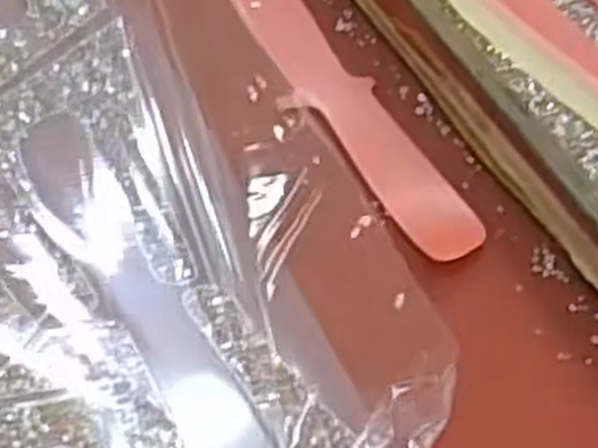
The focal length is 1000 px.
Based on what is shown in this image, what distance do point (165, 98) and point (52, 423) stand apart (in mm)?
178

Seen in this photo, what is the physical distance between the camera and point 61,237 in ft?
1.607

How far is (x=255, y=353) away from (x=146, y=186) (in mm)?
105

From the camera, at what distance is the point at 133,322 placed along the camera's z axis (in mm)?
470

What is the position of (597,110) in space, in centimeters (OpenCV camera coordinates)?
(15.4, -5.9, 52.1)

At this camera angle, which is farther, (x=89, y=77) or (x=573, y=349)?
(x=89, y=77)

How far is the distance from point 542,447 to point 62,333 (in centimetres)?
22.4

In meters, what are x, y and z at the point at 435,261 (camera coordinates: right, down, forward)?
(0.065, 0.018, 0.483)

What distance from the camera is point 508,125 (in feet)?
1.599

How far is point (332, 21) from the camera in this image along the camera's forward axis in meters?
0.554

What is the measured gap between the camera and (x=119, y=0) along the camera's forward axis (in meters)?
0.560

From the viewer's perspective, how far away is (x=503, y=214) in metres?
0.498

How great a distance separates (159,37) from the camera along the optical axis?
547 millimetres

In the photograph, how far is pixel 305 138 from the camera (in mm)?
516

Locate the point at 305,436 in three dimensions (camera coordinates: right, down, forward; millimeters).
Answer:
(3, 93, 441)

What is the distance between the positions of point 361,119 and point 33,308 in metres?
0.191

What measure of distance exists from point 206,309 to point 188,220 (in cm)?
4.8

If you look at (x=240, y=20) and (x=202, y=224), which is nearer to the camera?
(x=202, y=224)

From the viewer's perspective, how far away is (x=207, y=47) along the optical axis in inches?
21.41

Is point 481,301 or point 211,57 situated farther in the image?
point 211,57

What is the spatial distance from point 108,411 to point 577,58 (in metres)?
0.304
